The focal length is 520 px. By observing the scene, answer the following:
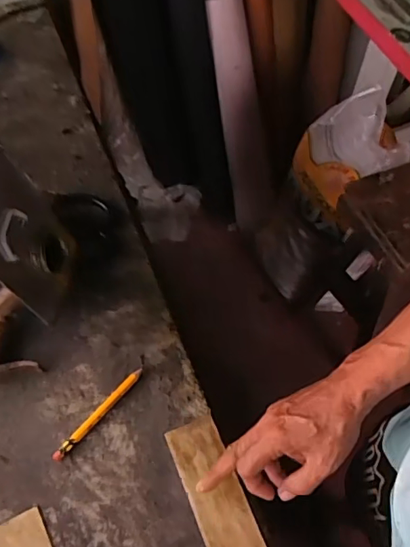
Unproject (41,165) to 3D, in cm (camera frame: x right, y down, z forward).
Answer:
(-22.0, -14.4, 73.1)

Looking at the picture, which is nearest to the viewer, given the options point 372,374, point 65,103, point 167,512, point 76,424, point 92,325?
point 372,374

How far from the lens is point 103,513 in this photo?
0.486 meters

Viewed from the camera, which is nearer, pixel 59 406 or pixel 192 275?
pixel 59 406

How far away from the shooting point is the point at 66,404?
1.793 ft

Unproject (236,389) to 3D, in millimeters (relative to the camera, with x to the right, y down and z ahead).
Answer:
(73, 266, 1163)

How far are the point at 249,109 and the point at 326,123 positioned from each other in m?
0.450

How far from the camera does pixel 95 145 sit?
2.435ft

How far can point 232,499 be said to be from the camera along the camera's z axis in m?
0.479

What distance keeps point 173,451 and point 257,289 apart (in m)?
1.068

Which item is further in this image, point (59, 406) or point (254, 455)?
point (59, 406)

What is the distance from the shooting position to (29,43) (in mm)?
857

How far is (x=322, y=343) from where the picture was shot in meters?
1.376

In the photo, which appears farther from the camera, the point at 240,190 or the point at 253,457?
the point at 240,190

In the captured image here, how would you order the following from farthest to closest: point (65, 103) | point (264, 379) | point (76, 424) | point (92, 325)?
point (264, 379), point (65, 103), point (92, 325), point (76, 424)

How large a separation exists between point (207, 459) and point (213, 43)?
48.89 inches

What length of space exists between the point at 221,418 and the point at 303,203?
53.1 cm

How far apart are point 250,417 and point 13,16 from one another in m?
0.857

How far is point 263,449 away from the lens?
17.20 inches

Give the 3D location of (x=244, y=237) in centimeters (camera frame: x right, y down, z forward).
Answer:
(13.5, -11.6, 174.4)

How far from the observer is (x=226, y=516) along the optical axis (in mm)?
472

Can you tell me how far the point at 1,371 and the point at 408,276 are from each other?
66.3cm

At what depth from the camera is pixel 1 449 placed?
0.527m
